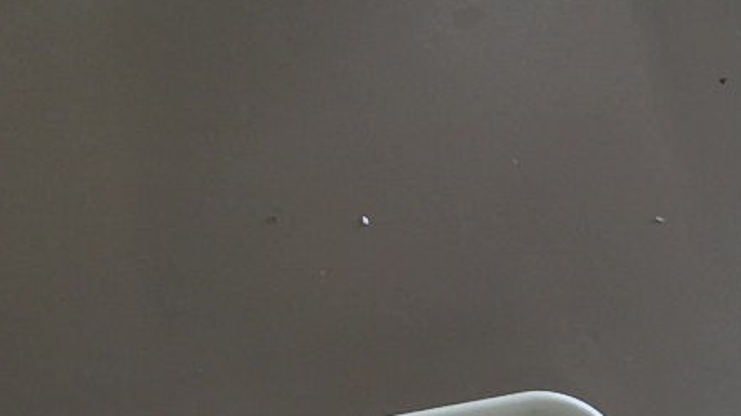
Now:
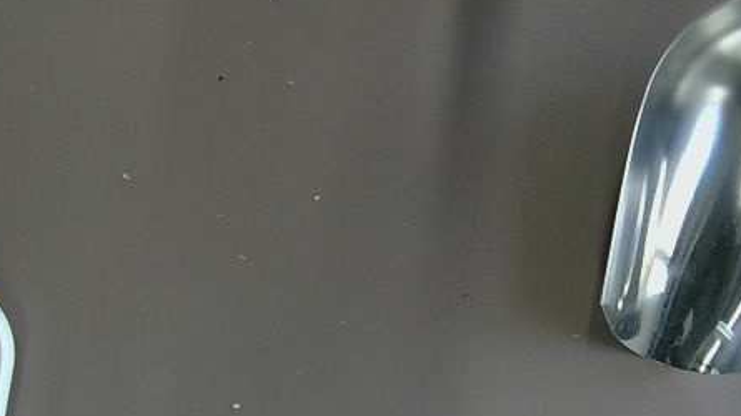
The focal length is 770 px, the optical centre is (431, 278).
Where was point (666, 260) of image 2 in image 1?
out of view
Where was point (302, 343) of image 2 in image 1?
out of view
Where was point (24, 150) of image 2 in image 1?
[532, 231]
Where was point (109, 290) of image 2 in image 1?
[691, 348]
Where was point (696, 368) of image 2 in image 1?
out of view
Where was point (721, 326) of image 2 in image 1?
out of view
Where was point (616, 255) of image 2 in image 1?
out of view
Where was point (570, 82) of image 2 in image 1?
out of view
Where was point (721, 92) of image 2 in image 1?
out of view
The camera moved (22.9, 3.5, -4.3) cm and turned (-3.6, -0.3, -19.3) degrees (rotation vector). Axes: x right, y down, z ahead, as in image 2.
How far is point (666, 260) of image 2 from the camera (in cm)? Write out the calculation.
Same point in image 1: out of view, so can't triangulate
Depth ≈ 30.0 cm
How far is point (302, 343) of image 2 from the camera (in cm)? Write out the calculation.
Same point in image 1: out of view, so can't triangulate
Depth ≈ 32.9 cm
